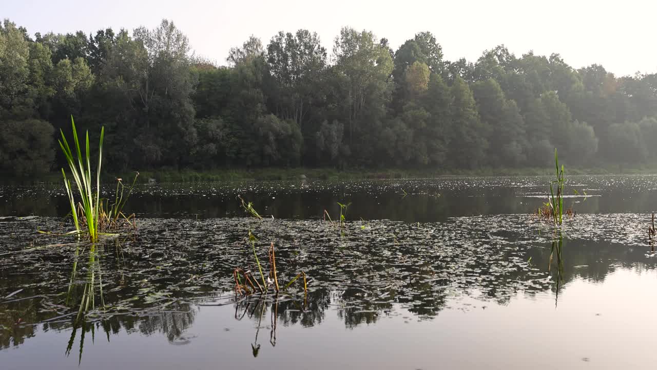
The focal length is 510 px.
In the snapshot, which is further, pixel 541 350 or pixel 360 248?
pixel 360 248

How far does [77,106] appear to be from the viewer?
6138cm

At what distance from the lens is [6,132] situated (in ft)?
169

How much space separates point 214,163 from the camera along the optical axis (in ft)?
203

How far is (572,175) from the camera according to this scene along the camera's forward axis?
237 feet

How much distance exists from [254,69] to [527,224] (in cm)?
5575

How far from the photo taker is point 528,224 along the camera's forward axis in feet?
53.7

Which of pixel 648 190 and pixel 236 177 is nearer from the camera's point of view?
pixel 648 190

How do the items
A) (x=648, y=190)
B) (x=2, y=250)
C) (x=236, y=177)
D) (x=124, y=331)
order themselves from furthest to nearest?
(x=236, y=177), (x=648, y=190), (x=2, y=250), (x=124, y=331)

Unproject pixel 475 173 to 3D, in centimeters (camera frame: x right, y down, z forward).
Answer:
(2066, -162, 7106)

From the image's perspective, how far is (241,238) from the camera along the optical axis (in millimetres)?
13688

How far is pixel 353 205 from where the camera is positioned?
2470 cm

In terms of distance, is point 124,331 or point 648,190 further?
point 648,190

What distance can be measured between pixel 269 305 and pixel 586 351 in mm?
4151

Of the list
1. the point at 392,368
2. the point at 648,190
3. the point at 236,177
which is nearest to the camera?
the point at 392,368

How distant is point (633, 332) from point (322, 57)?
223 ft

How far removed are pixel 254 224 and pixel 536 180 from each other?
152 feet

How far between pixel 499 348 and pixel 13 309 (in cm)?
667

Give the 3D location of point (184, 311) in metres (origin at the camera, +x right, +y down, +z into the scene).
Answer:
(-2.04, 1.79, 7.18)

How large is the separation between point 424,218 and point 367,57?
5291cm

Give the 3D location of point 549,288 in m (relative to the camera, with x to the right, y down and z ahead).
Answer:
(3.66, 1.70, 8.37)

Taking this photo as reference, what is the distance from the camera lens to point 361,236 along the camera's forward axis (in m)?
13.9

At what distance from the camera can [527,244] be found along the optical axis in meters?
12.4
